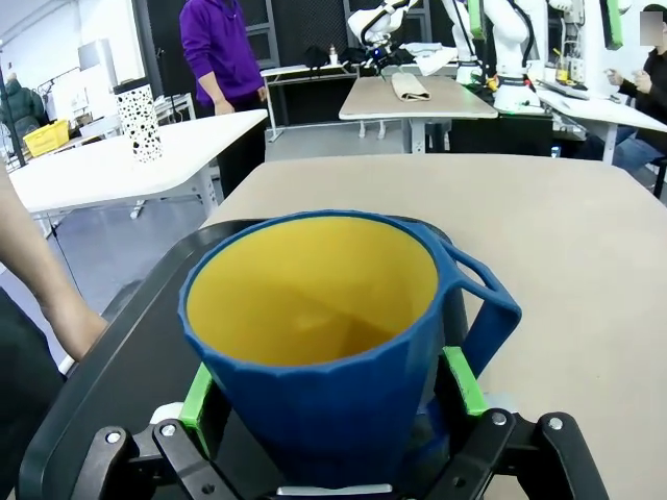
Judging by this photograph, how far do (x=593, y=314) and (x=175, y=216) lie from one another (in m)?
2.78

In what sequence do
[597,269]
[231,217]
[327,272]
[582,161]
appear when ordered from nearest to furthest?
[327,272]
[597,269]
[231,217]
[582,161]

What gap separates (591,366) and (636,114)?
186.7cm

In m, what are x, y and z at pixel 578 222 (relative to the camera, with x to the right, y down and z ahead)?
(0.265, -0.036, 0.346)

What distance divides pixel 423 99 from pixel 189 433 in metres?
1.61

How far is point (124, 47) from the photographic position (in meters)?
4.13

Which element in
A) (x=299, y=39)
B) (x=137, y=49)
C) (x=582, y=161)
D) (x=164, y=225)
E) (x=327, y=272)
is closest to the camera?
(x=327, y=272)

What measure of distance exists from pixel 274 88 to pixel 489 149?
10.067 ft

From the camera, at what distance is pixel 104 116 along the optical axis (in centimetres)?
327.4

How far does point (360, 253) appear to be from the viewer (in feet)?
0.44

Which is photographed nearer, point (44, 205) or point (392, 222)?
point (392, 222)

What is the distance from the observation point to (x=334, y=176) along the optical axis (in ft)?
1.67

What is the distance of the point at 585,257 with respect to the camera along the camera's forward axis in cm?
29.4

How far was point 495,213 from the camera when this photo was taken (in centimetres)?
37.8

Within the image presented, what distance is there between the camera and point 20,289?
6.721 ft

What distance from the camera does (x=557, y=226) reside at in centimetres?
34.5

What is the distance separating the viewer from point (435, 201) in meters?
0.42

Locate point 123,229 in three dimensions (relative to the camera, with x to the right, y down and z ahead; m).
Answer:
(-1.590, -0.202, 2.564)

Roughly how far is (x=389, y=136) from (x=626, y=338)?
359.2 centimetres

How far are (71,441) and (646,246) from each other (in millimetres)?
526

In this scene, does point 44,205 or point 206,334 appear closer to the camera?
point 206,334

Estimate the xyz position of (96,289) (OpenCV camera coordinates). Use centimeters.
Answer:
(-140.5, 19.5, 193.6)
